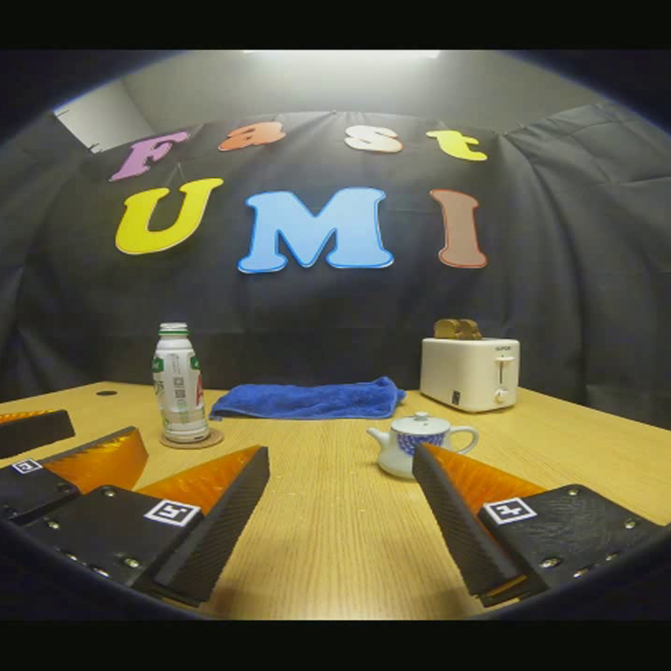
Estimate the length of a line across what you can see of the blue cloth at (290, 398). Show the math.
Physical size ≈ 33.7 cm
Edges: (218, 400), (403, 397)
Apparent size = sqrt((403 - 218)^2 + (400 - 397)^2) = 185 px
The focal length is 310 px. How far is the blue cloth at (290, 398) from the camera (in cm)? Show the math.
Depth = focal length * physical size / apparent size = 310 * 33.7 / 185 = 56.5 cm
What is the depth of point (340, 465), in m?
0.321
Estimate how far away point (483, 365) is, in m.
0.455
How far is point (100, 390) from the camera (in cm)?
65.6
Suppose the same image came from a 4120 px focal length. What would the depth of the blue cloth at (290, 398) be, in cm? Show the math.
Depth = focal length * physical size / apparent size = 4120 * 33.7 / 185 = 750.5 cm
